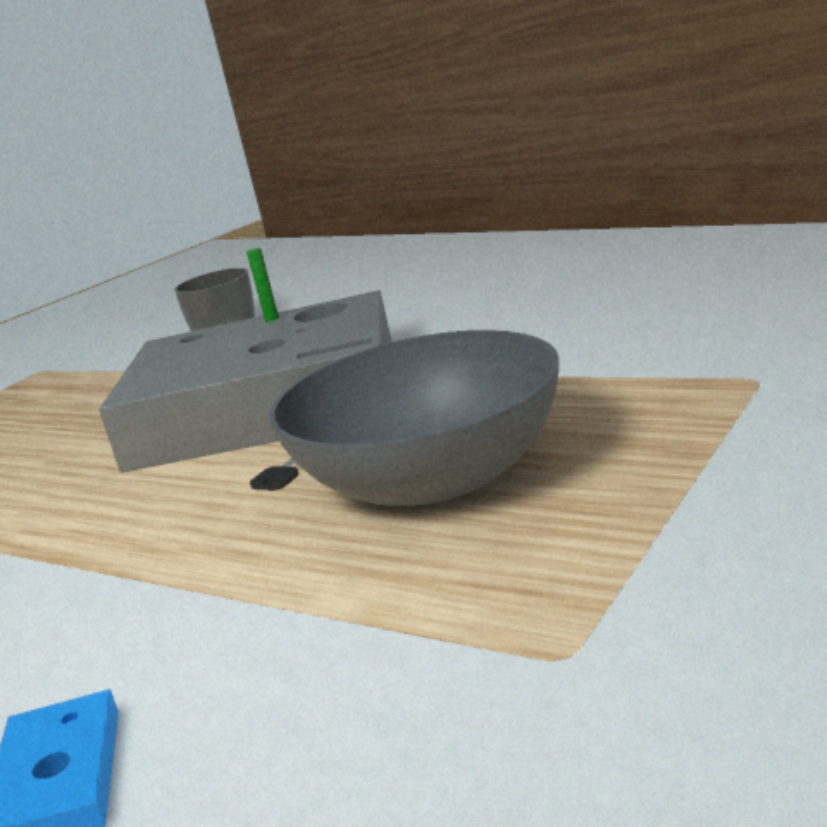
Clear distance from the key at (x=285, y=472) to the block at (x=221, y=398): 2 centimeters
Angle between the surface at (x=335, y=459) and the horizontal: 77 degrees
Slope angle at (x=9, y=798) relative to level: 0 degrees
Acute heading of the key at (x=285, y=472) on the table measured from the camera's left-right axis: 62 degrees
